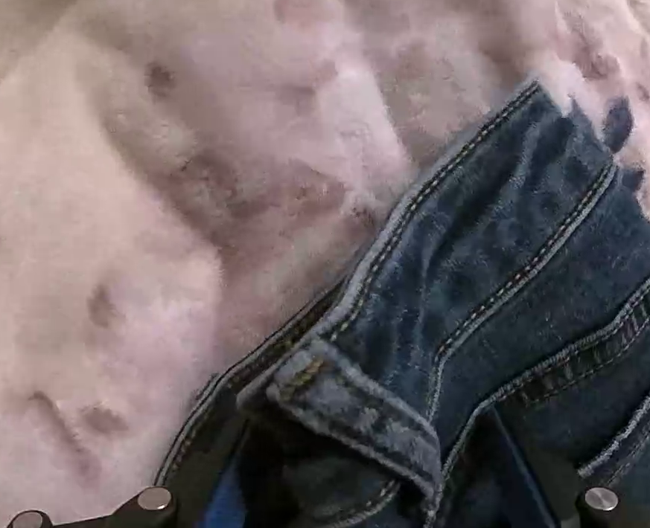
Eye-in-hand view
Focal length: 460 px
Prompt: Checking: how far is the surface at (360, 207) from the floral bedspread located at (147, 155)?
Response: about 6.1 centimetres

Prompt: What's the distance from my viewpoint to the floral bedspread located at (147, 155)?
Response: about 11.3 centimetres

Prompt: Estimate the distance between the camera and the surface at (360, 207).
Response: about 12.4 centimetres

